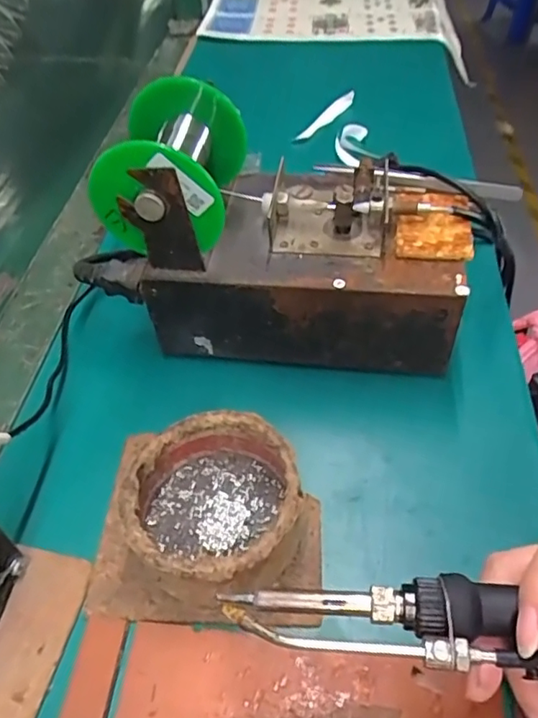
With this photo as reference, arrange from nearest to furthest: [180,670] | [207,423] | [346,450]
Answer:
1. [180,670]
2. [207,423]
3. [346,450]

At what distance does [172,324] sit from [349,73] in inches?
19.80

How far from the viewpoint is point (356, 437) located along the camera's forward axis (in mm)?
319

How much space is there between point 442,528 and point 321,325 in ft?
0.412

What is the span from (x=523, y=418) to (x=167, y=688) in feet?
0.770

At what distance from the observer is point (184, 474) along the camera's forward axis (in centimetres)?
30.2

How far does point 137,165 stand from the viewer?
0.265 m

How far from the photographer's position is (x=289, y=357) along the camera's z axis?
0.344 metres

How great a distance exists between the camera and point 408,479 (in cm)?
30.0

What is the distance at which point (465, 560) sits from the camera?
0.271 meters

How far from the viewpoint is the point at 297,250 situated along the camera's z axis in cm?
31.6

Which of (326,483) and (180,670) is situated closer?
(180,670)

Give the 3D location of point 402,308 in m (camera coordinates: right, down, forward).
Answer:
(0.072, -0.027, 0.300)

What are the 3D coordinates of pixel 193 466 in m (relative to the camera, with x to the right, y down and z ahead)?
(-0.042, 0.059, 0.304)

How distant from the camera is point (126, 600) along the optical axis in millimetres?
260

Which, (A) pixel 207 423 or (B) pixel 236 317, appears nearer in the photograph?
(A) pixel 207 423

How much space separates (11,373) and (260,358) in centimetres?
16.1

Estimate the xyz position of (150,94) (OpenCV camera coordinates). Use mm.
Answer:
(-66, -147, 309)

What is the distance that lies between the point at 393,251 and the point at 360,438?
0.107m

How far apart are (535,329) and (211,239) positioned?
525 millimetres

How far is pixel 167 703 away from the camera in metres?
0.228

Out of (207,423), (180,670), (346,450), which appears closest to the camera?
(180,670)

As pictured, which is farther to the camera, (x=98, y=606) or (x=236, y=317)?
(x=236, y=317)
